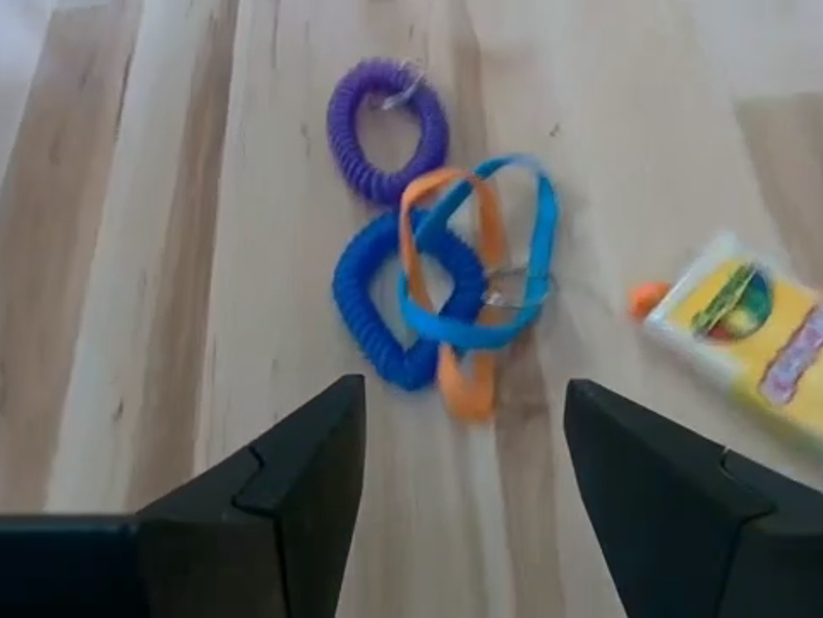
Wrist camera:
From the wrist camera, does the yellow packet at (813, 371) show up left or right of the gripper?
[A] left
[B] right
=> [B]
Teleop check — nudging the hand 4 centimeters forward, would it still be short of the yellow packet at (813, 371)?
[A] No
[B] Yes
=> [A]
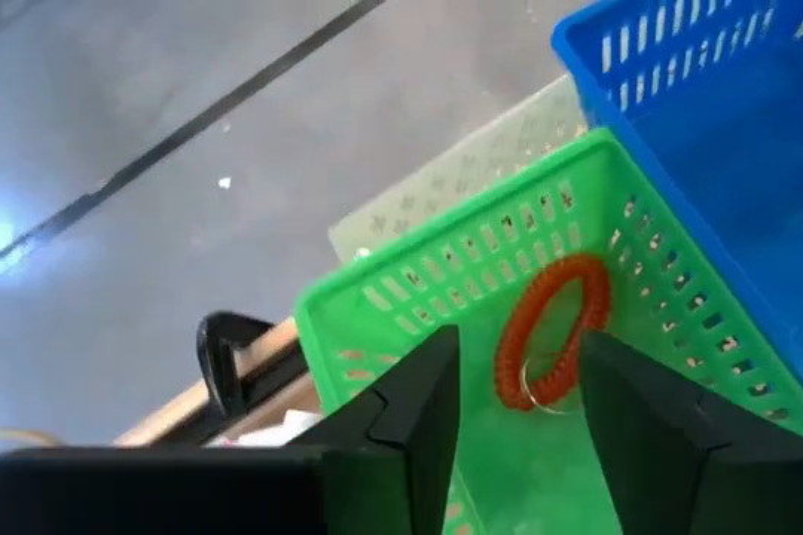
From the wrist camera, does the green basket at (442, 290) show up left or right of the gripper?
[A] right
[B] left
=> [B]
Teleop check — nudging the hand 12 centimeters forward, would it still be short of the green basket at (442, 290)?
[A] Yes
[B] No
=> [B]
